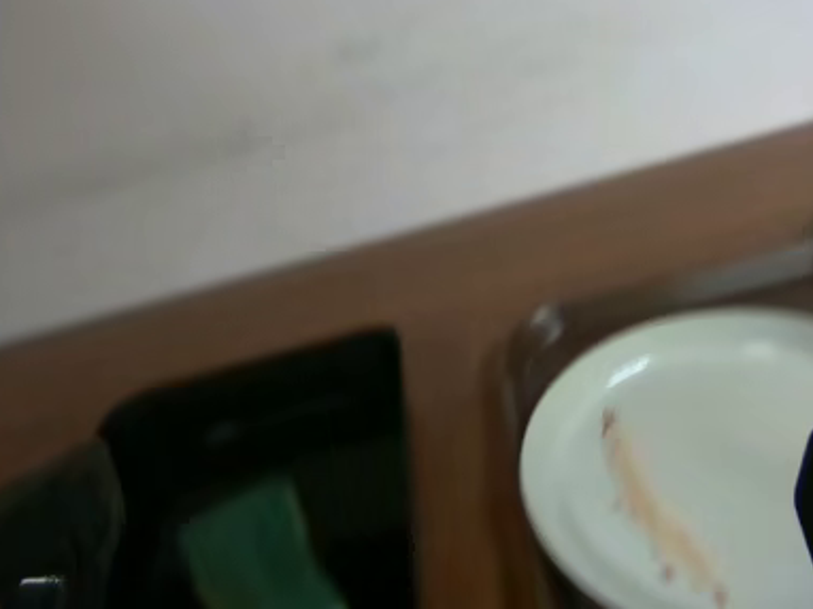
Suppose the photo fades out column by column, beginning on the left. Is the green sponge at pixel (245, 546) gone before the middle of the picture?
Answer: Yes
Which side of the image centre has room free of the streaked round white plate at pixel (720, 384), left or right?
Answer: Left
